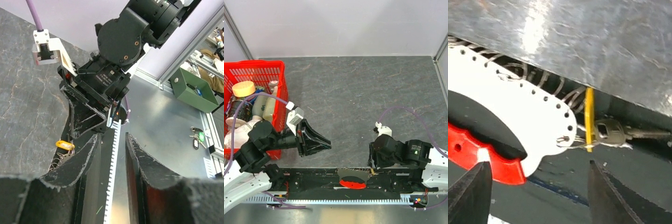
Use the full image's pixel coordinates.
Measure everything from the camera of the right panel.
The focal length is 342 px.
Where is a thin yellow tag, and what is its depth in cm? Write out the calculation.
Location: (589, 119)
Opposite edges: (588, 87), (589, 151)
Size in pixels = √((589 − 588)² + (151 − 87)²) = 64 px
Actual size ≈ 4.3 cm
Distance from the camera = focal length × actual size / size in pixels = 342 × 4.3 / 64 = 23.0 cm
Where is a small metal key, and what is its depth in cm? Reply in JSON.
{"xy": [612, 132], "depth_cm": 23.4}
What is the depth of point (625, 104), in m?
0.229
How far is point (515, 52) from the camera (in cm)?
23.3
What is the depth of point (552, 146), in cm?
24.9
